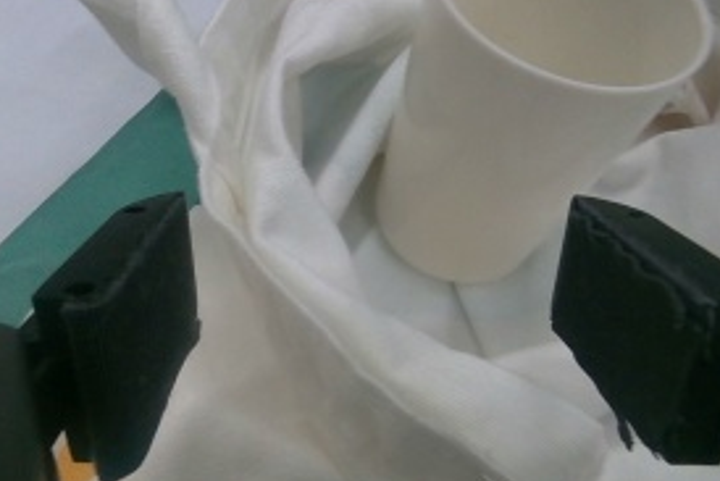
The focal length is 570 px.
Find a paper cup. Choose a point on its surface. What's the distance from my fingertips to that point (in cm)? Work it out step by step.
Where the fingertips would meet: pixel (364, 262), depth ≈ 10.8 cm
Paper cup: pixel (545, 116), depth ≈ 13.5 cm
Forward = object depth − fingertip depth = 13.5 − 10.8 = 2.7 cm
Right of the fingertips ≈ 4.4 cm
Down from the fingertips ≈ -3.6 cm
Distance = √(forward² + right² + down²) = √(2.7² + 4.4² + (-3.6)²) = 6.3 cm
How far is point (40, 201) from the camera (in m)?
0.211
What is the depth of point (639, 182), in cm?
23.6
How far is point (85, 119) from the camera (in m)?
0.233
